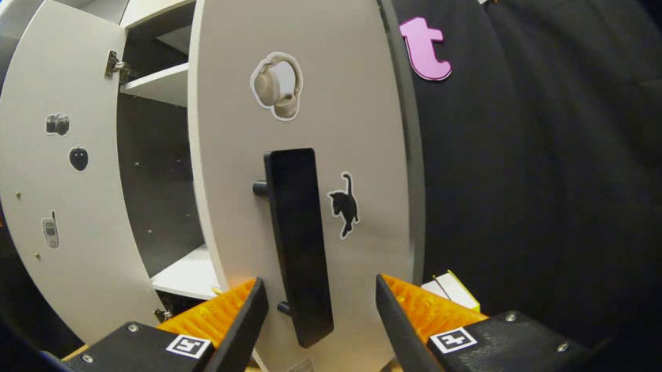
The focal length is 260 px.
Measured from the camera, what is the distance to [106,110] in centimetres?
30.5

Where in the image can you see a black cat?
[346, 204]

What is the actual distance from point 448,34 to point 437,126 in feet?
1.214

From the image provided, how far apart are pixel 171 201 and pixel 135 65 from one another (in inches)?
15.24

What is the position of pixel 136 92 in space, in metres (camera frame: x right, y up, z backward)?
(-0.417, 0.216, -0.381)

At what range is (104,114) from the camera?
30.0 centimetres

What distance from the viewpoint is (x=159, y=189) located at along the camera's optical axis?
491 mm

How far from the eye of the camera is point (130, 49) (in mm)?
333

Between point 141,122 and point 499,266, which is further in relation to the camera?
point 499,266

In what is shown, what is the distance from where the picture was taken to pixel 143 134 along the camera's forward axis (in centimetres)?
43.3

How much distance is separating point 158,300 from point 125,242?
168 millimetres

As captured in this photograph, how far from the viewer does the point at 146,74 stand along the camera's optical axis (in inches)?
16.20

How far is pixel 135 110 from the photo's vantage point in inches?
15.72

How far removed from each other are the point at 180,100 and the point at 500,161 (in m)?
0.926

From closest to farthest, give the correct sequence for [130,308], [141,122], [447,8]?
[130,308]
[141,122]
[447,8]

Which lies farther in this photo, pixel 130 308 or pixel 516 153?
pixel 516 153

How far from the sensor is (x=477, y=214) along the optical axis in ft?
2.147

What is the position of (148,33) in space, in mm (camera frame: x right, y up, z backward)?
(-415, 383, -350)
